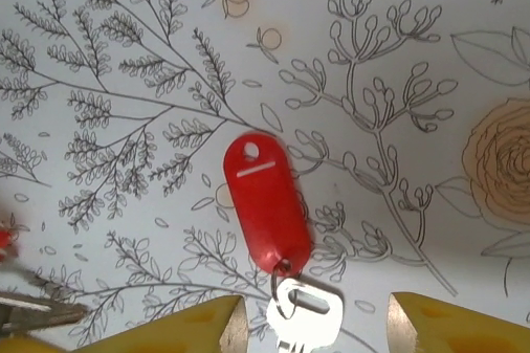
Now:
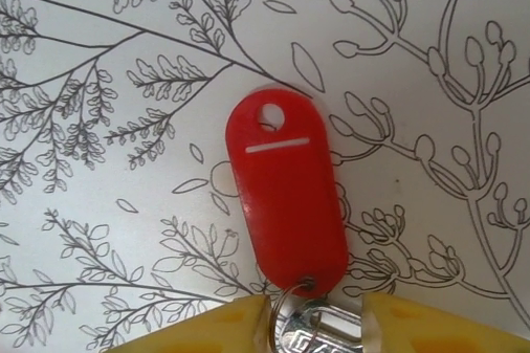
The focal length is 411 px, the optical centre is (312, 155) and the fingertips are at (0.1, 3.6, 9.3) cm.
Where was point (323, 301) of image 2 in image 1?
[297, 281]
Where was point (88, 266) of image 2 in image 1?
[134, 272]
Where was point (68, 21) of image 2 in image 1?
[129, 105]
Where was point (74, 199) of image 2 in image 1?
[127, 222]
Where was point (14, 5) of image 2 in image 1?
[98, 99]
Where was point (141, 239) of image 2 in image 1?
[171, 246]
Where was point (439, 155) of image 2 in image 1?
[359, 164]
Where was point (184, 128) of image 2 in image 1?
[198, 164]
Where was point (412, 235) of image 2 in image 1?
[350, 222]
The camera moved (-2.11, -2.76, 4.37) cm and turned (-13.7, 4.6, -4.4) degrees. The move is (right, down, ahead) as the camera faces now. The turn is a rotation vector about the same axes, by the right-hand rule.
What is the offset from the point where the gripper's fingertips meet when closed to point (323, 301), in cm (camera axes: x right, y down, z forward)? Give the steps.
Match in image 1: (297, 281)
Lens distortion: small
Without the rotation = (297, 281) rotated by (13.7, -4.6, 4.4) degrees = (259, 177)
Shift in y = 177 - 301 = -124 px
Pixels from centre = 177 - 155 = 22 px
Depth = (focal length × move down - pixels from centre × move ahead) / shift = (411 × (-2.76) - 22 × 4.37) / (-124) = (-1134.36 - 96.14) / (-124) = -1230.5 / (-124) = 9.9 cm
Right of the camera = (x - centre x) × depth / focal length = (323 - 312) × 9.9 / 411 = 0.3 cm
Down from the camera = (y - centre y) × depth / focal length = (301 - 155) × 9.9 / 411 = 3.5 cm
Offset = (right, down, depth) - fingertips = (0.3, 3.5, 9.9) - (0.1, 3.6, 9.3) = (0.2, -0.1, 0.6) cm
Between the fingers? maybe
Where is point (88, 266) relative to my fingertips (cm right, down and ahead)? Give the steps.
Match in image 1: (134, 272)
Lens distortion: small
Without the rotation = (134, 272) rotated by (13.7, -4.6, 4.4) degrees = (95, 158)
Shift in y = 158 - 266 = -108 px
Pixels from centre = 158 - 155 = 3 px
Depth = (focal length × move down - pixels from centre × move ahead) / shift = (411 × (-2.76) - 3 × 4.37) / (-108) = (-1134.36 - 13.11) / (-108) = -1147.47 / (-108) = 10.6 cm
Right of the camera = (x - centre x) × depth / focal length = (88 - 312) × 10.6 / 411 = -5.8 cm
Down from the camera = (y - centre y) × depth / focal length = (266 - 155) × 10.6 / 411 = 2.9 cm
Offset = (right, down, depth) - fingertips = (-5.8, 2.9, 10.6) - (0.1, 3.6, 9.3) = (-5.9, -0.7, 1.3) cm
Between the fingers? no
